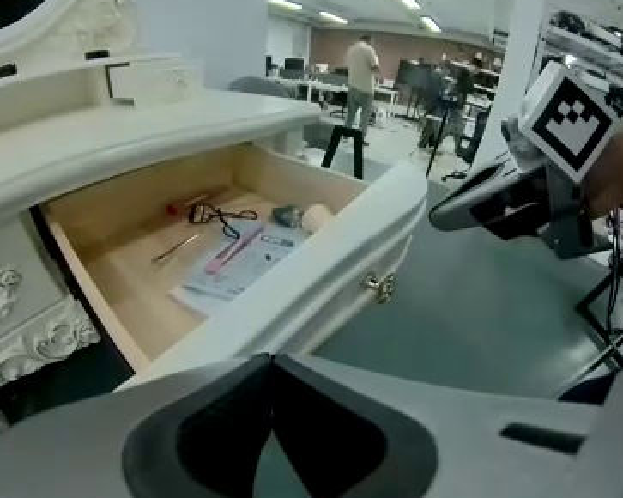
<question>Check whether the distance from the camera to the spot at (330, 387) is below 1.8 inches. Return a boolean.</question>
<answer>False</answer>
<question>Check whether the distance from the camera to the spot at (383, 35) is below 100 inches. Return a boolean.</question>
<answer>False</answer>
<question>Check whether the distance from the camera to the spot at (95, 146) is below 15 inches. Return a boolean.</question>
<answer>True</answer>
<question>Check whether the distance from the camera to the spot at (254, 184) is below 8 inches. Return a boolean.</question>
<answer>False</answer>
<question>Check whether the distance from the camera to the spot at (296, 19) is below 80 inches. Return a boolean.</question>
<answer>False</answer>
<question>Check whether the distance from the camera to the spot at (150, 167) is below 28 inches. Return a boolean.</question>
<answer>True</answer>
<question>Estimate how far from the lens the spot at (76, 121) is.</question>
<answer>About 10.6 inches.</answer>
